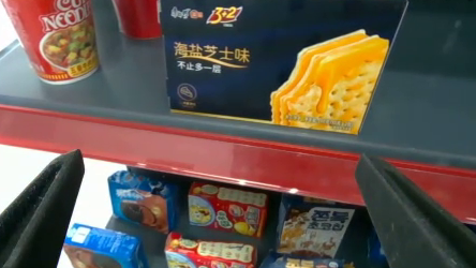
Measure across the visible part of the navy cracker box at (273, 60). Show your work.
Actual size ~ 15.4 cm
Edges: (166, 60), (385, 60)
Size in the image = 385 - 166 = 219 px
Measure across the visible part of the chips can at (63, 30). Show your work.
Actual size ~ 6.8 cm
Edges: (18, 36), (95, 27)
Size in the image = sqrt((95 - 18)**2 + (36 - 27)**2) = 78 px
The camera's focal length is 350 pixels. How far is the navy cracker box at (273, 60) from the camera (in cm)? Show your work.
Distance = focal length * actual size / size in the image = 350 * 15.4 / 219 = 24.6 cm
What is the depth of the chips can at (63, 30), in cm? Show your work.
Distance = focal length * actual size / size in the image = 350 * 6.8 / 78 = 30.5 cm
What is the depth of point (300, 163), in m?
0.277
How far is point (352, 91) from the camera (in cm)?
25.1
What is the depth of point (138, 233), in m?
0.675
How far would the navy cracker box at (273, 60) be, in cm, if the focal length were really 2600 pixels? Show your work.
Distance = focal length * actual size / size in the image = 2600 * 15.4 / 219 = 182.8 cm
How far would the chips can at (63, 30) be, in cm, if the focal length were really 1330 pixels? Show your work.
Distance = focal length * actual size / size in the image = 1330 * 6.8 / 78 = 115.9 cm
